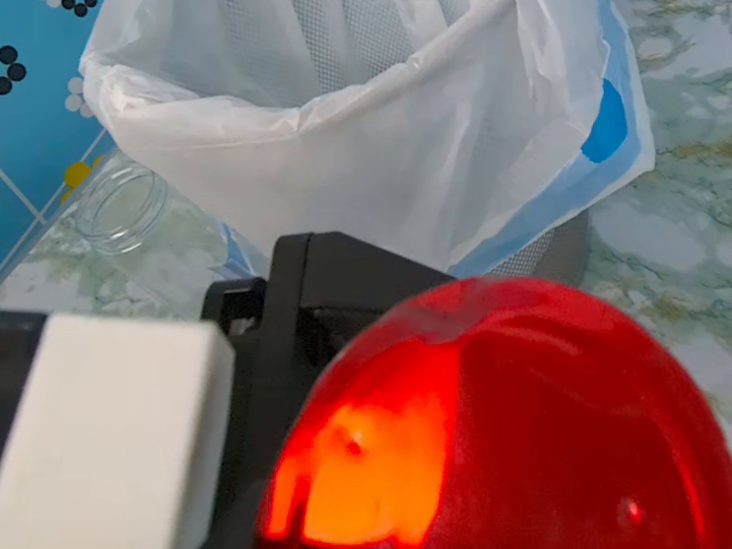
Q1. How far apart, point to point, are the surface at column 348, row 422 and the surface at column 661, row 268 (mm)? No need to be exact. Write numbers in words.
A1. Four hundred fourteen millimetres.

Q2. How far apart, point to point, are the surface at column 172, row 130 and the surface at column 447, row 205 (mm)? No need to be exact. Write numbers in words.
A2. One hundred thirteen millimetres.

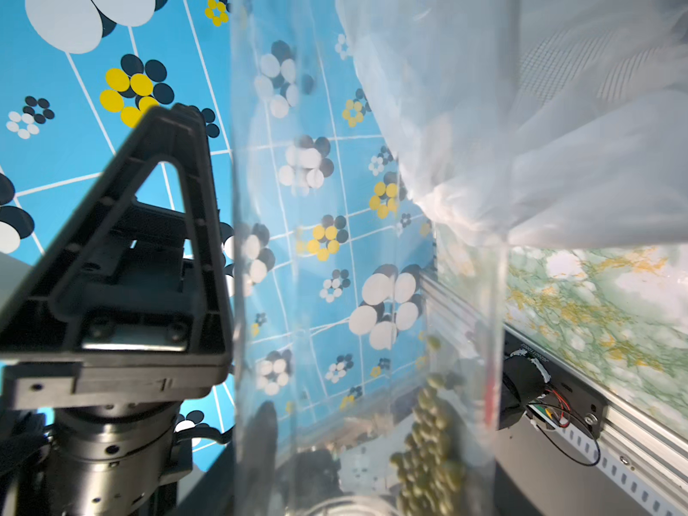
Q3. How far apart, point to point, are the surface at column 330, row 446 and the surface at column 163, row 351 (mm)? No need to be exact. Write numbers in words.
A3. Sixty-nine millimetres.

Q4. How far apart, point to point, are the surface at column 62, row 237 and the surface at column 22, row 67 (mm)? No need to be exact. Write numbers in words.
A4. Four hundred ninety-two millimetres.

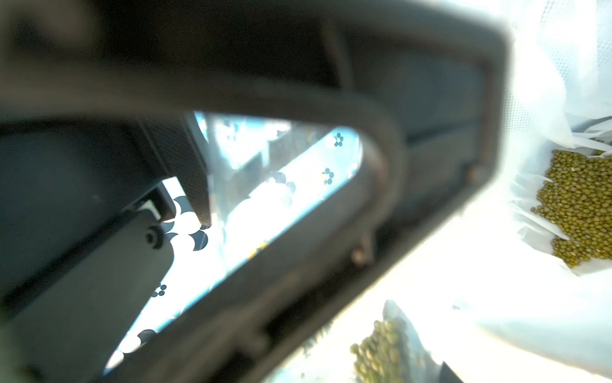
Q5. How far apart, point to point, are the surface at column 403, row 344 and the surface at column 565, row 258 (mm)? No need to be exact. Write numbers in words.
A5. Three hundred fifteen millimetres.

Q6. How far apart, point to point, are the surface at column 567, row 146 and the surface at column 183, row 232 (mm)? No need to be exact. Write numbers in words.
A6. Six hundred forty-five millimetres.

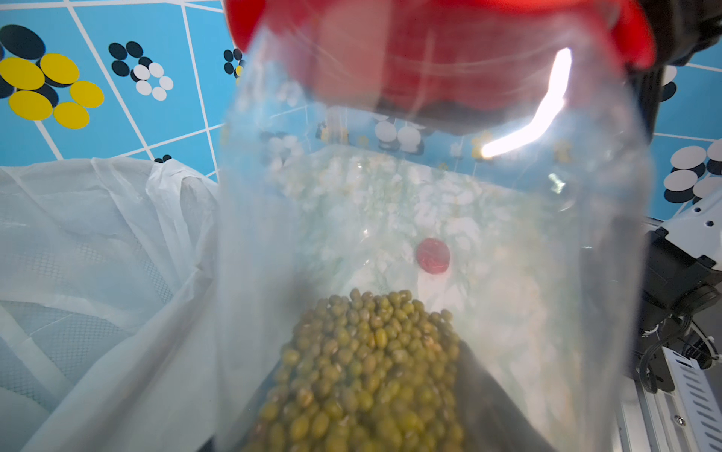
Q7. How far apart, point to point, are the surface at column 163, row 141 and the surface at column 444, row 382 (mm)? No need to be exact. Write numbers in words.
A7. Five hundred ninety millimetres.

Q8. How far apart, point to point, are the surface at column 252, row 416 and the surface at column 84, row 227 (mm)? No need to be exact. Write numbers in words.
A8. Two hundred sixty-two millimetres.

